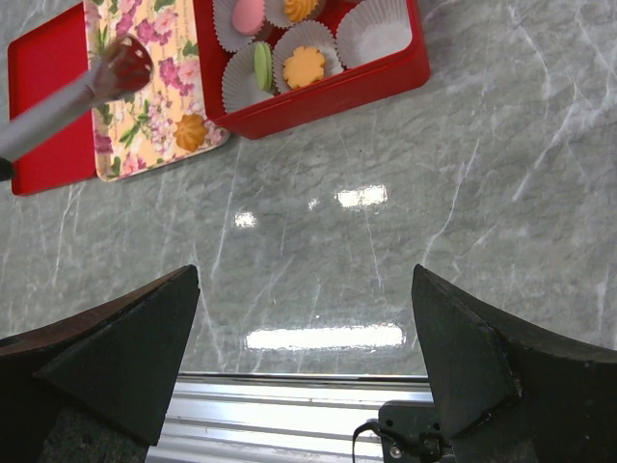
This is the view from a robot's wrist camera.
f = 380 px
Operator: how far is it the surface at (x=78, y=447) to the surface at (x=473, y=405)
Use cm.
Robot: Approximately 8.8 centimetres.
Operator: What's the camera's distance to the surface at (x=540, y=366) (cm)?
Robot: 6.2 centimetres or so.
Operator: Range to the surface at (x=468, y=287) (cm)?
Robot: The depth is 31.2 centimetres.
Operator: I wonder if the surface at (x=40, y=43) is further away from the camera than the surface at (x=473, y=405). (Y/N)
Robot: Y.
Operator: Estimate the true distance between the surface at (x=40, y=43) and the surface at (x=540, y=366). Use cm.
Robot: About 75.7 centimetres, straight-line.
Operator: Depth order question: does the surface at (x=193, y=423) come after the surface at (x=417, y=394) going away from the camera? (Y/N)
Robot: Y.
